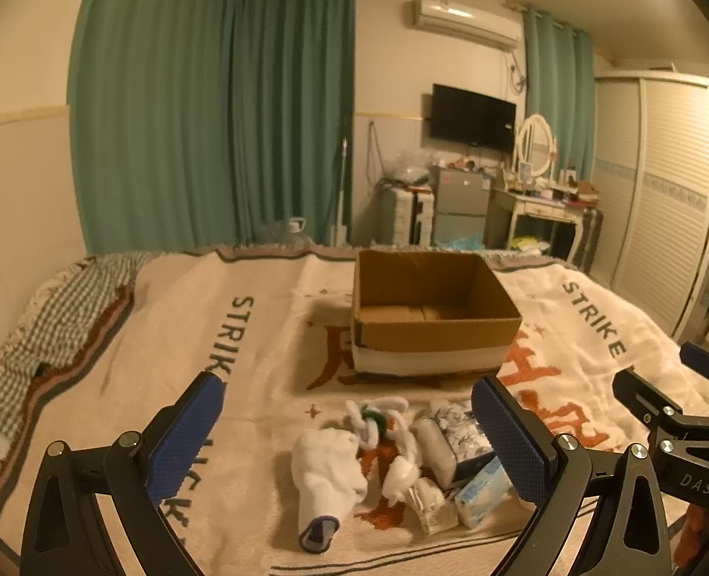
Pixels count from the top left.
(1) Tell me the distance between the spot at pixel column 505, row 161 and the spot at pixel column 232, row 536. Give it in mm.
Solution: 2559 millimetres.
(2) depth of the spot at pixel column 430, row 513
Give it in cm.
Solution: 19.8 centimetres.
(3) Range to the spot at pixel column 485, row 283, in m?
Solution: 0.449 metres.
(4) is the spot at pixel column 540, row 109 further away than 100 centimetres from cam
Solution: Yes.
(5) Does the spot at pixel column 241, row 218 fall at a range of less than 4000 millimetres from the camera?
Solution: Yes.
